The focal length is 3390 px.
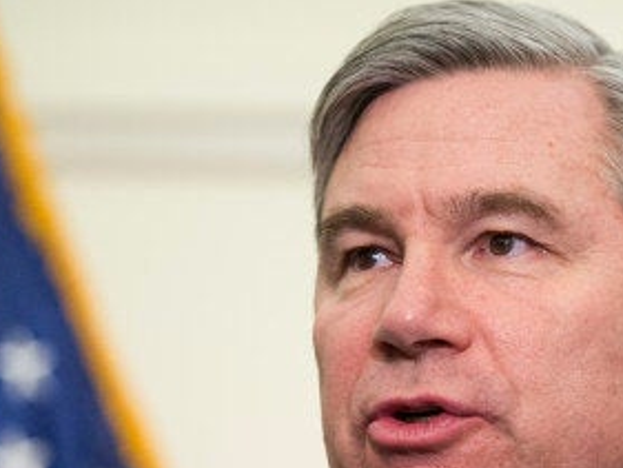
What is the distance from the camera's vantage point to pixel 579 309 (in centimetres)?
287

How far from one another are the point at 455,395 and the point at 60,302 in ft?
10.9

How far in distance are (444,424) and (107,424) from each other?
325cm

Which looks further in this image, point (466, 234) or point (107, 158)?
point (107, 158)

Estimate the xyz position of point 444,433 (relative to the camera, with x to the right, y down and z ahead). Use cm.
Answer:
(11, 16, 275)

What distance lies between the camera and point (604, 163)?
301 cm

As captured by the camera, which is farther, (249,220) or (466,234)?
(249,220)

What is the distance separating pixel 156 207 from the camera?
6444 millimetres

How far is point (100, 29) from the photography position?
6483mm

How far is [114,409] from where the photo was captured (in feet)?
19.6

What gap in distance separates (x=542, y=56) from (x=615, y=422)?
38cm

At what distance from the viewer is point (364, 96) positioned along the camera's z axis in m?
3.17

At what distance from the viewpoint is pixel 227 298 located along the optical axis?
639cm

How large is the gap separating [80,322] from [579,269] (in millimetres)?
3179

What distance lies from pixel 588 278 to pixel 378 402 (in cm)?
24

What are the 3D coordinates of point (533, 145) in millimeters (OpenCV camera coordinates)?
(194, -78, 2960)

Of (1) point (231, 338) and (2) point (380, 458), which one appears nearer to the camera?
(2) point (380, 458)

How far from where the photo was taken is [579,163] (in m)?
2.98

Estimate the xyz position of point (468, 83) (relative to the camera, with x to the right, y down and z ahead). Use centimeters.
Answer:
(14, -14, 308)

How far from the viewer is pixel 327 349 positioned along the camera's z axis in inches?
116

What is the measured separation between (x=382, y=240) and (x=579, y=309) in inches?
8.3
